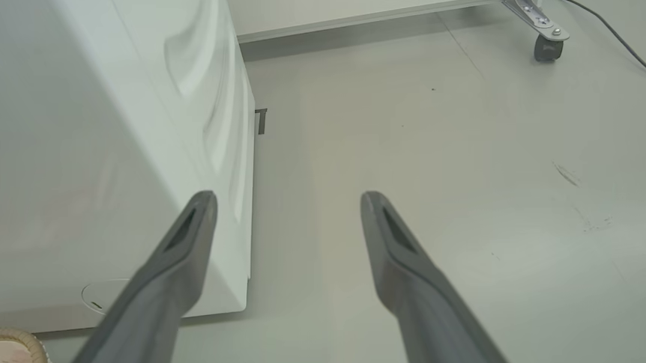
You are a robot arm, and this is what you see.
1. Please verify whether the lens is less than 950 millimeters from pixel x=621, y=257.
yes
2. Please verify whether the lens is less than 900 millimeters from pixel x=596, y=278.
yes
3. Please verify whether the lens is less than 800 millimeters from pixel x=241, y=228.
yes
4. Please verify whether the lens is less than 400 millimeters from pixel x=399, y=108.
no
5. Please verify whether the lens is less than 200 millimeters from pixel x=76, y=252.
no
